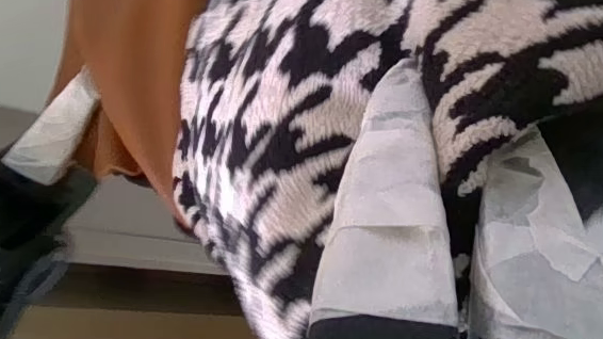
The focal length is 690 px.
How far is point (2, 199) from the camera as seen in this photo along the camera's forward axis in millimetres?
376

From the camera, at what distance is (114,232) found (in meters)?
0.606

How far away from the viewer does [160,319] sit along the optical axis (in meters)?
0.794

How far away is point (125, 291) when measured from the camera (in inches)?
31.21
